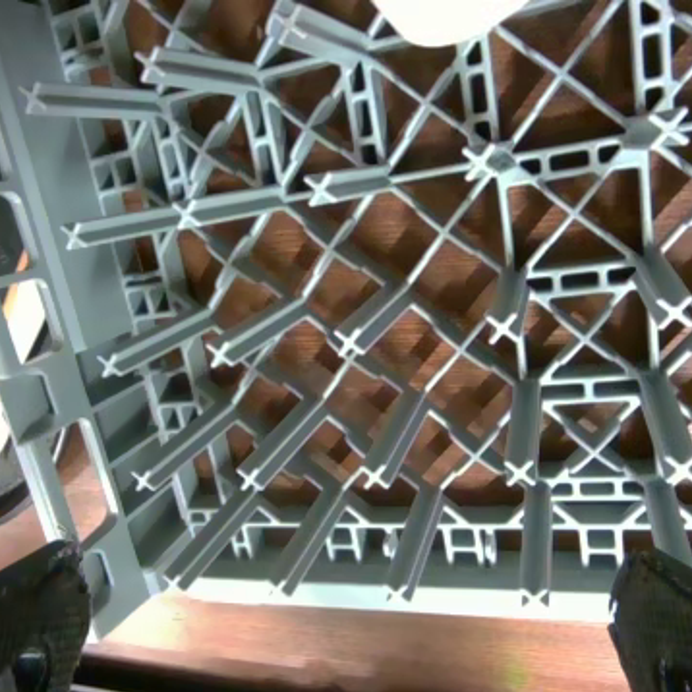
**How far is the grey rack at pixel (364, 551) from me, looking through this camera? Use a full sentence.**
The distance from the camera to the grey rack is 34.7 cm.

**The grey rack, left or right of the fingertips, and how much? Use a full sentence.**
Relative to the jaws, the side-to-side position of the grey rack is 0.6 cm to the right.

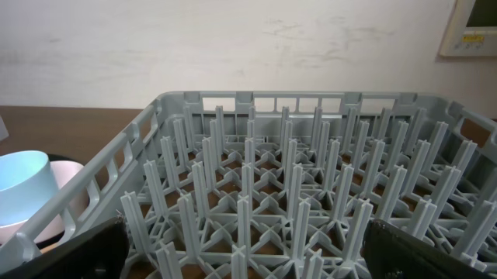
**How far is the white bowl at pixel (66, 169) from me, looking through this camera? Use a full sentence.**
The distance from the camera to the white bowl at pixel (66, 169) is 34.6 cm.

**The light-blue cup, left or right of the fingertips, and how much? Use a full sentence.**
Relative to the jaws, the side-to-side position of the light-blue cup is 22.5 cm to the left.

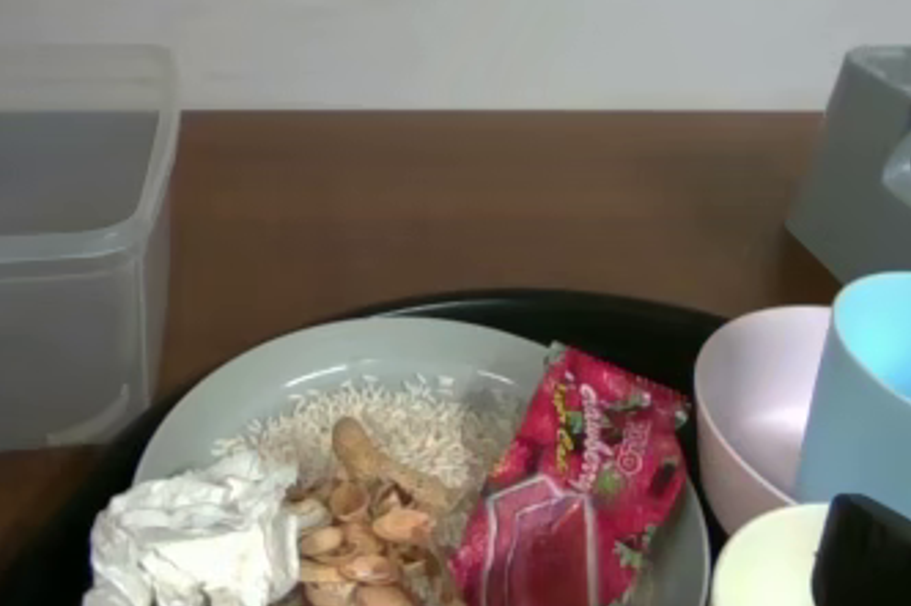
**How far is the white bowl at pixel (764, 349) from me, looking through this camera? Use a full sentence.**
The distance from the camera to the white bowl at pixel (764, 349) is 33.2 cm.

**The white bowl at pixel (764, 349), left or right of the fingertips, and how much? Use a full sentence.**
Relative to the jaws, the side-to-side position of the white bowl at pixel (764, 349) is 13.9 cm to the right.

